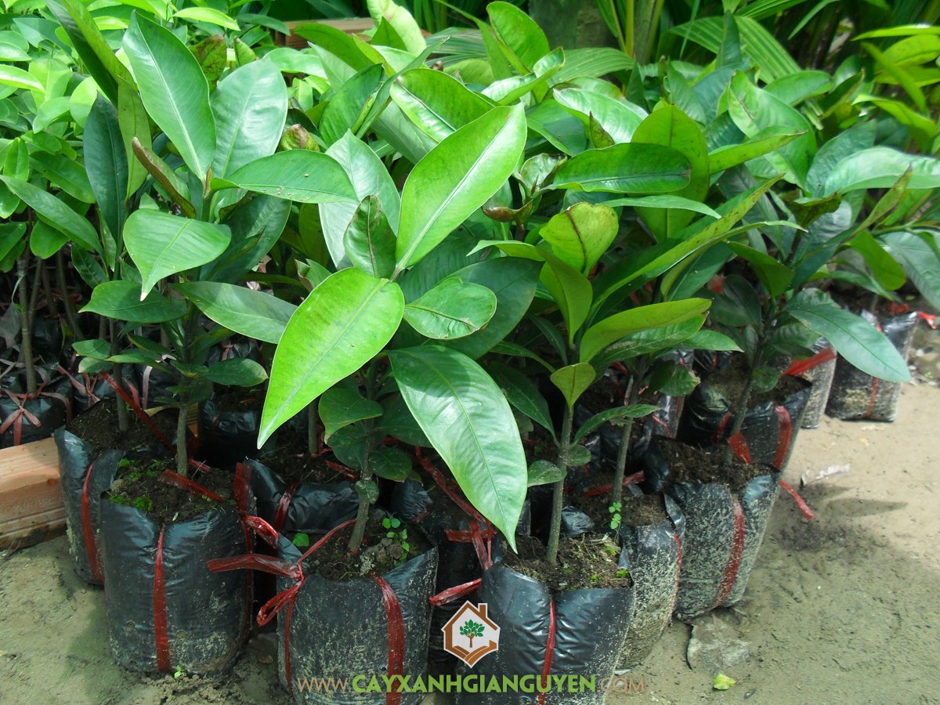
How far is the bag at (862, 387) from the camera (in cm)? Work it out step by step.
Endpoints: (885, 316), (859, 420)
True span ≈ 18.4 cm
Span in pixels = sqrt((885 - 859)^2 + (420 - 316)^2) = 107 px
Focal length ≈ 950 px
Distance from the camera = focal length * true span / span in pixels = 950 * 18.4 / 107 = 163.4 cm
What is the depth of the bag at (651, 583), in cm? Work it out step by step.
Endpoints: (645, 495), (640, 665)
True span ≈ 17.0 cm
Span in pixels = sqrt((645 - 640)^2 + (665 - 495)^2) = 170 px
Distance from the camera = focal length * true span / span in pixels = 950 * 17.0 / 170 = 95.0 cm
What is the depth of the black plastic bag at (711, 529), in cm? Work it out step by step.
Endpoints: (684, 443), (684, 621)
True span ≈ 19.3 cm
Span in pixels = 621 - 443 = 178 px
Distance from the camera = focal length * true span / span in pixels = 950 * 19.3 / 178 = 103.0 cm
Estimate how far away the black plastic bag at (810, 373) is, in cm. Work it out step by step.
Endpoints: (822, 337), (801, 427)
True span ≈ 15.2 cm
Span in pixels = sqrt((822 - 801)^2 + (427 - 337)^2) = 92 px
Distance from the camera = focal length * true span / span in pixels = 950 * 15.2 / 92 = 157.0 cm
